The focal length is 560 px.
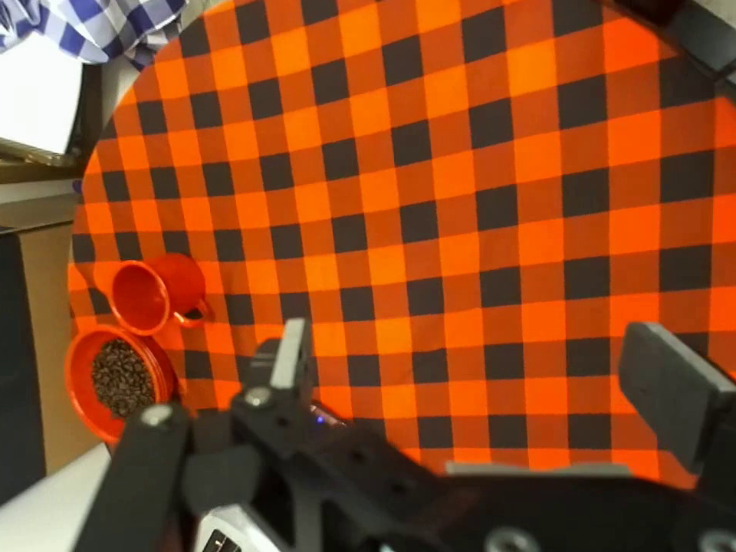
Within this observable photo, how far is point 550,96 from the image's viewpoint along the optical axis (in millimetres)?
514

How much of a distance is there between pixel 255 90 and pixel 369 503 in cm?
61.0

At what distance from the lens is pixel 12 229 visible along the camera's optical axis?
3.585 feet

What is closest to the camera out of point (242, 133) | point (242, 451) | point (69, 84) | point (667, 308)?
point (242, 451)

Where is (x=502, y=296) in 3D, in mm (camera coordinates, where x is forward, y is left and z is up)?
(581, -138, -21)

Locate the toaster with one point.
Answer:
(227, 535)

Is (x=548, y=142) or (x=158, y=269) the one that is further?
(x=158, y=269)

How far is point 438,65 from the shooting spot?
0.544 m

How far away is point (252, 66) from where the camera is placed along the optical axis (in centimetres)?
62.1

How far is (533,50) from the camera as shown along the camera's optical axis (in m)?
0.509

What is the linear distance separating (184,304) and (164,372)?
141 mm

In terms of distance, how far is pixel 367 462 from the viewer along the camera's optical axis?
91 mm

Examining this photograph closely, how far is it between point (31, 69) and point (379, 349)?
84.5 centimetres

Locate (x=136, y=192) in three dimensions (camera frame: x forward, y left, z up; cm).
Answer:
(73.3, 30.3, 10.9)

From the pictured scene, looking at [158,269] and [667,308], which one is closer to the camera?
[667,308]

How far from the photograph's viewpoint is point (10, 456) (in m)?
1.134

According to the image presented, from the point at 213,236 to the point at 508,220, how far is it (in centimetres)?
36.4

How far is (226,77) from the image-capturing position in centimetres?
63.8
